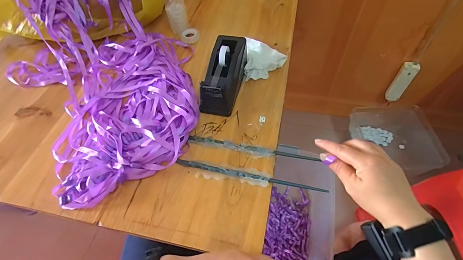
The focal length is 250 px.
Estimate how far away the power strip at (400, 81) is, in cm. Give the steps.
Edge pixels: (415, 62), (387, 100)
Real size ≈ 20.4 cm
Size in the image = √((415 − 387)² + (100 − 62)²) = 47 px
Depth = focal length × real size ÷ size in the image = 250 × 20.4 ÷ 47 = 108.5 cm
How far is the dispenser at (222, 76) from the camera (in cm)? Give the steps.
Edge pixels: (236, 36), (210, 114)
Real size ≈ 15.2 cm
Size in the image = √((236 − 210)² + (114 − 36)²) = 82 px
Depth = focal length × real size ÷ size in the image = 250 × 15.2 ÷ 82 = 46.3 cm
